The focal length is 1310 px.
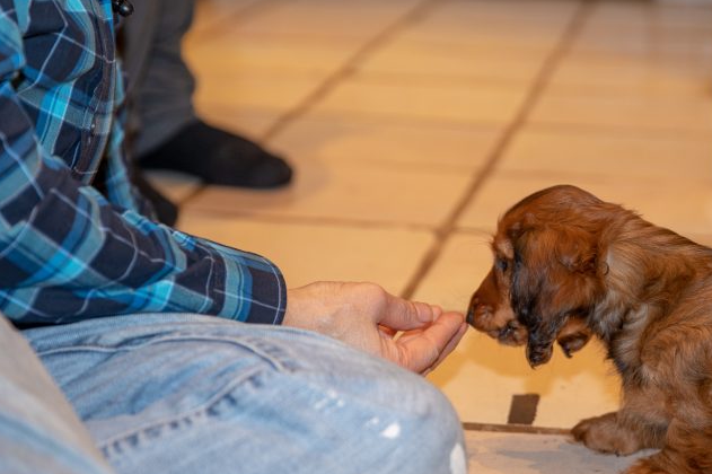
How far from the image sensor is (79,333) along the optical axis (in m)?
1.42

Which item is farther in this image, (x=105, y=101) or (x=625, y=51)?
(x=625, y=51)

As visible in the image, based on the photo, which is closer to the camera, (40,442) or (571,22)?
(40,442)

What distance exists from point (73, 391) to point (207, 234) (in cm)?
134

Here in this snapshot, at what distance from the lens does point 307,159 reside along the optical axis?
129 inches

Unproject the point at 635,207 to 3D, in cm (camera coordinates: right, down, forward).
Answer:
(61, -7, 284)

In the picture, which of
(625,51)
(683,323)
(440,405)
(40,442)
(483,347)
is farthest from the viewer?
(625,51)

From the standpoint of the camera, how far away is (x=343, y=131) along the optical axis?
353 centimetres

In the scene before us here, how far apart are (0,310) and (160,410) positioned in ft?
0.63

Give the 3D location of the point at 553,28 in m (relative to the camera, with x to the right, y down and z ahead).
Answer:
(0.73, -0.77, 4.79)

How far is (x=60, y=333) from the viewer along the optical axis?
143cm

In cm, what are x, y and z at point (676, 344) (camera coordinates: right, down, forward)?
(41, 14, 165)

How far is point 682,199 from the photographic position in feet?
9.47

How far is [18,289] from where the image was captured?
4.38 ft

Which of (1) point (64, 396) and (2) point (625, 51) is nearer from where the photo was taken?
(1) point (64, 396)

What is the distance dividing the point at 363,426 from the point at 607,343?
0.55 meters

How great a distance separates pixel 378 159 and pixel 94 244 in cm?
199

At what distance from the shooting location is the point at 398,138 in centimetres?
346

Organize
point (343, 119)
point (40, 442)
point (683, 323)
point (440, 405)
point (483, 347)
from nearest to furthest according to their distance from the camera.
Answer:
point (40, 442)
point (440, 405)
point (683, 323)
point (483, 347)
point (343, 119)

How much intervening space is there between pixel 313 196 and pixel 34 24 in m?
1.62

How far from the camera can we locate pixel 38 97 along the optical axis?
4.77ft

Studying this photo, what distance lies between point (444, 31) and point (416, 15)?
321mm

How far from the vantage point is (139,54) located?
263cm
